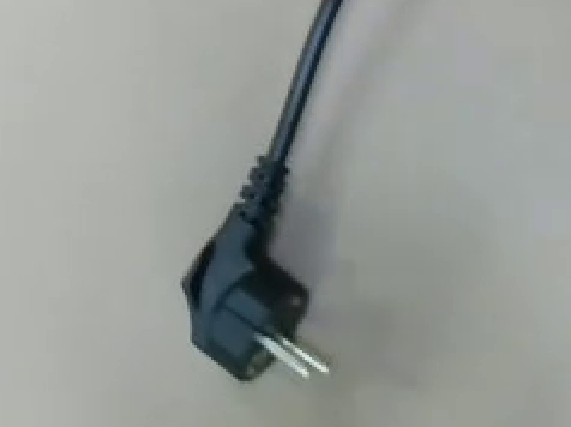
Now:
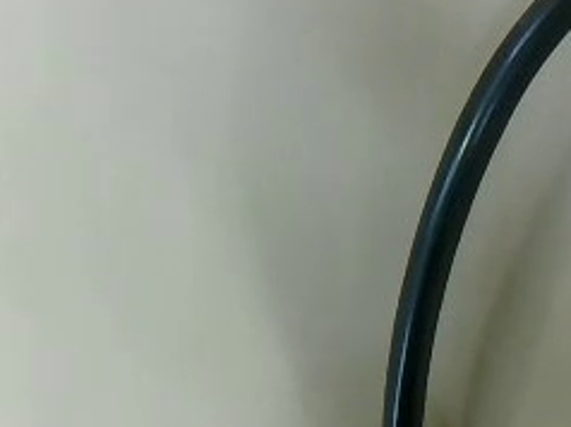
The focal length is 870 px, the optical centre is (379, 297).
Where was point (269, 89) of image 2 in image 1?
out of view
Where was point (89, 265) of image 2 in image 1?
[145, 59]
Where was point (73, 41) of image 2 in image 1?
out of view
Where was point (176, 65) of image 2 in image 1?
out of view
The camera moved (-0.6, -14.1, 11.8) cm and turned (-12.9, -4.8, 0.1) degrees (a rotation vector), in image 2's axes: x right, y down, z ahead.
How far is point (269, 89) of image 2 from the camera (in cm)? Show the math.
In image 1: out of view, so can't triangulate
Depth ≈ 14.2 cm
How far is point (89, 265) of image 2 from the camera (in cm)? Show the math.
In image 1: (145, 59)
Lens distortion: too large to triangulate
Depth ≈ 15.2 cm
